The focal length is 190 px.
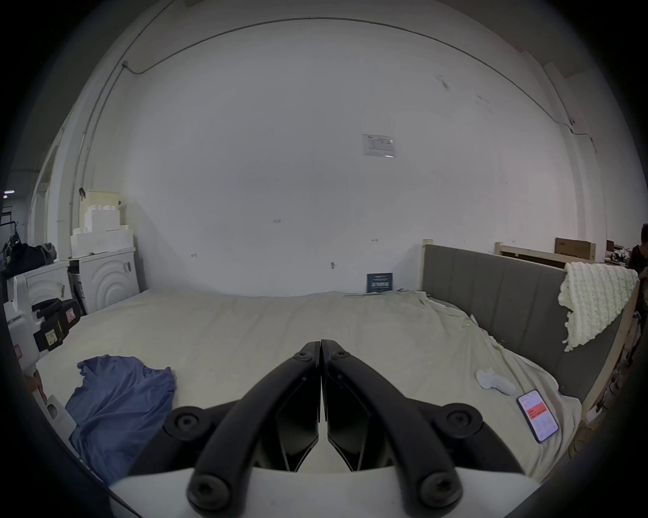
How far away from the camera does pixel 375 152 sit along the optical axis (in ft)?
3.605

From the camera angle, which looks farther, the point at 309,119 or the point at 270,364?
the point at 309,119

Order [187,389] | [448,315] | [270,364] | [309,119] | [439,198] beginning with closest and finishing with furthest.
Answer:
[187,389]
[270,364]
[448,315]
[309,119]
[439,198]

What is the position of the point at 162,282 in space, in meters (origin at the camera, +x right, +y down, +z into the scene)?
(-1.322, 0.189, 1.188)

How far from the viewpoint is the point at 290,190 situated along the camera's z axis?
112.5 cm

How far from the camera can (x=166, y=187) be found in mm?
1081

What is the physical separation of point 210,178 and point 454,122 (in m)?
1.920

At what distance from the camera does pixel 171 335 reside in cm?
56.7

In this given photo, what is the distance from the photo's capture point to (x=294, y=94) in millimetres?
1016

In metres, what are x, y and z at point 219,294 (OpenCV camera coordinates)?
(-0.730, 0.241, 1.193)

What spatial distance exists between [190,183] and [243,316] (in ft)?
3.392

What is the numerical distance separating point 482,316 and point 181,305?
1.470 metres

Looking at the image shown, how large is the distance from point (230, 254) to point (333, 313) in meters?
0.785

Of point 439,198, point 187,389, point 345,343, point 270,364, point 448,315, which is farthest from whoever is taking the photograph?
point 439,198

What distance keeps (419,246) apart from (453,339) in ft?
2.546

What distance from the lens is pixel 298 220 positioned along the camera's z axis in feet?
3.783

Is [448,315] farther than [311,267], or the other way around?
[311,267]

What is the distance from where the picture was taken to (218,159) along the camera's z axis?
3.518 ft

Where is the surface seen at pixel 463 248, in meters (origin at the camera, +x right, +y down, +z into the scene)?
(1.053, -0.082, 1.206)

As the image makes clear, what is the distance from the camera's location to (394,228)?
1.175 metres

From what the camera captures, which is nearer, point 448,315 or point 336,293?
point 448,315

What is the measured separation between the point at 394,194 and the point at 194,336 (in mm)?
1320

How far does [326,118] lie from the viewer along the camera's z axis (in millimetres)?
1053
